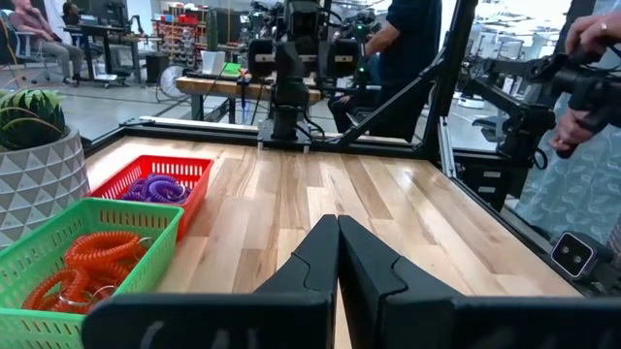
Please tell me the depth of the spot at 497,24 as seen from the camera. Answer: 327.1 cm
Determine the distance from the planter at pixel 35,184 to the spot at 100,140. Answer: 40.9 cm
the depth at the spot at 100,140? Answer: 65.1 cm
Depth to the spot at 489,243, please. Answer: 45.4 cm
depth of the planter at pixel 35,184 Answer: 29.5 cm
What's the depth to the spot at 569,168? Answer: 237.2 cm
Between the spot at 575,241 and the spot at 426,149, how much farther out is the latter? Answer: 39.9 cm
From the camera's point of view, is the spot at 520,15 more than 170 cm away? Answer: yes
